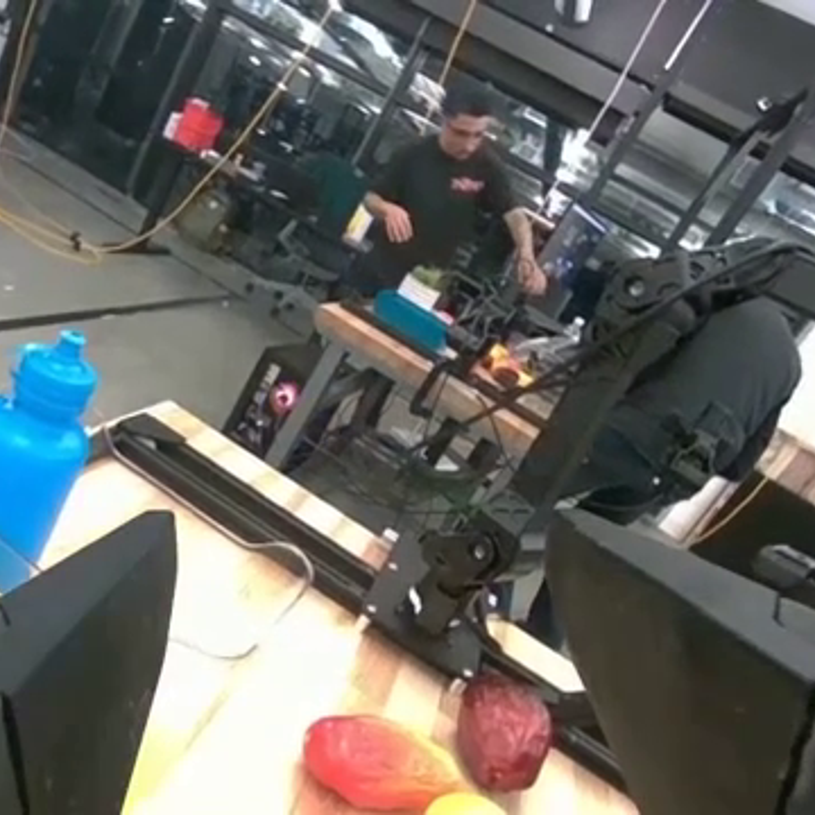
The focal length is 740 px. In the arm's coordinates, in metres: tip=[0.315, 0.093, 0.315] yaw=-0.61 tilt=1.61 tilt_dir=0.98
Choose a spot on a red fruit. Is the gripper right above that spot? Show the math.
Red fruit: pixel (374, 761)
Going straight down, the gripper lands: below the picture
Offset right in the picture ≈ 0.180 m
Offset up in the picture ≈ 0.306 m
Picture right, in the arm's axes = (cos(yaw), sin(yaw)) = (cos(-0.61), sin(-0.61)) = (0.820, -0.573)
Picture up, in the arm's axes = (-sin(yaw), cos(yaw)) = (0.573, 0.820)
Move = offset right × picture right + offset up × picture up = 0.180 × (0.820, -0.573) + 0.306 × (0.573, 0.820) = (0.323, 0.148) m
Goal = tip + move = (0.315, 0.093) + (0.323, 0.148) = (0.638, 0.241) m
Length of the move = √(0.323² + 0.148²) = 0.355 m
Lined up (within 0.02 m)? 0.355 ≥ 0.02, so no
